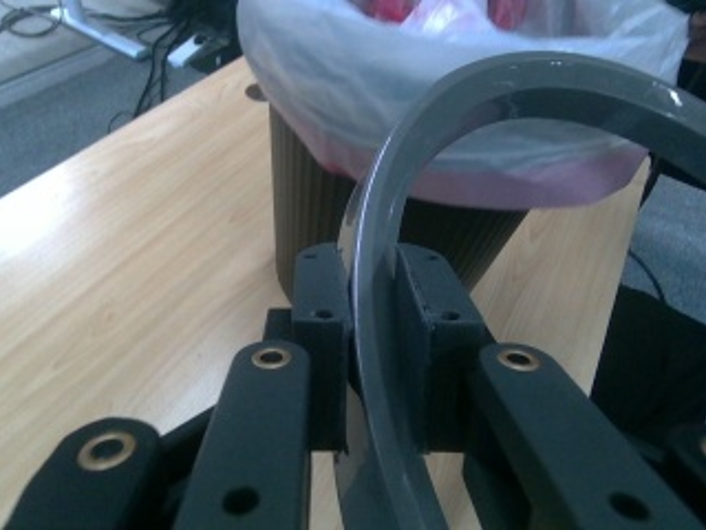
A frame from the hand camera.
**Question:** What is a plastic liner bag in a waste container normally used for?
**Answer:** It is normally used to hold rubbish and keep the container clean.

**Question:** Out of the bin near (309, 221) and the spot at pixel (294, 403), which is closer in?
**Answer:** the spot at pixel (294, 403)

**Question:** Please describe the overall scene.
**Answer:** A dark gripper holds a curved, glossy grey object above a table with a light wood finish. Behind it stands a ribbed container lined with a translucent plastic bag, with some pink or red material inside. Cables and a carpeted floor are visible in the background.

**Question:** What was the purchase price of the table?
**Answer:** The photo cannot show that.

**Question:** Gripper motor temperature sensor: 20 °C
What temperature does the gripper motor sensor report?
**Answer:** 20 °C

